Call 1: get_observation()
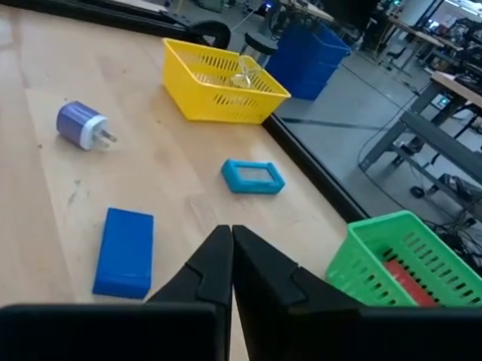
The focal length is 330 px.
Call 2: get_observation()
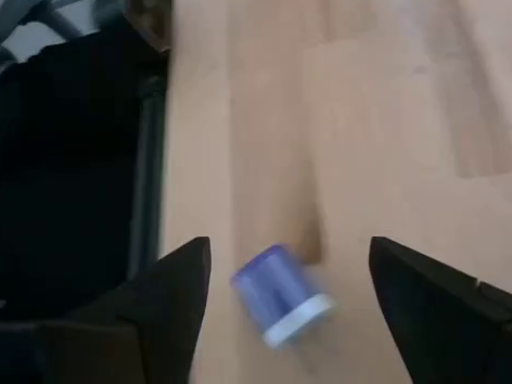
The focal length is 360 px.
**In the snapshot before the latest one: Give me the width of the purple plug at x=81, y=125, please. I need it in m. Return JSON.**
{"answer_m": 0.035}

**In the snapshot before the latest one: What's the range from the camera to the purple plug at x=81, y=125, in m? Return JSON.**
{"answer_m": 0.279}

